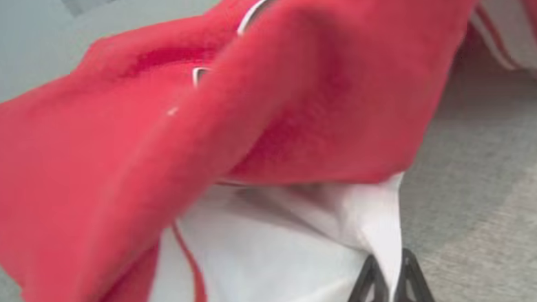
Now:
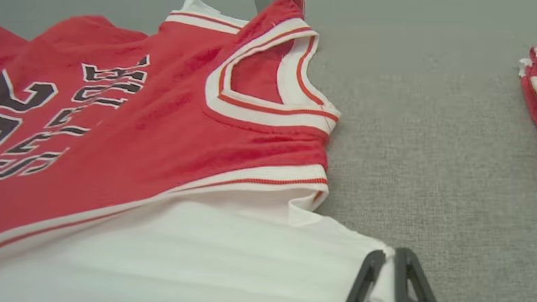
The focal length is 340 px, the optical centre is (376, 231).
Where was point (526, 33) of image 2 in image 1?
out of view
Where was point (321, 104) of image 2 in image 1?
out of view
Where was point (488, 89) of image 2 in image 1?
out of view
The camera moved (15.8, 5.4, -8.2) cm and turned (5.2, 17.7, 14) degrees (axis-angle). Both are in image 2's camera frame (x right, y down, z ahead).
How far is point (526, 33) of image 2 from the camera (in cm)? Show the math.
Match in image 1: out of view, so can't triangulate
Depth by eye ≈ 33.5 cm
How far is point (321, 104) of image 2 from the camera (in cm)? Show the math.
Match in image 1: out of view, so can't triangulate
Depth by eye ≈ 21.9 cm
